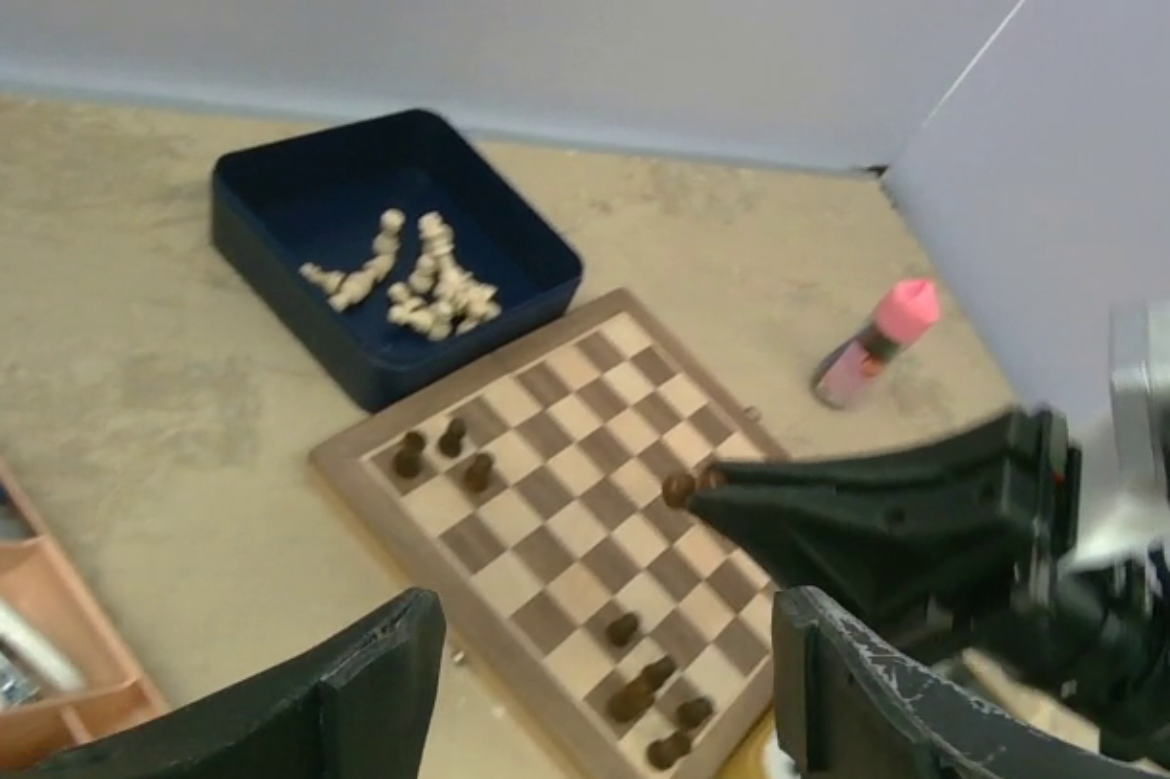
Between the board located at 596,410 and the dark brown pawn located at 675,745, the one closer to the camera is the dark brown pawn.
The width of the dark blue box located at 301,190 is 0.195 m.
The dark blue box located at 301,190 sits 0.570 m from the camera.
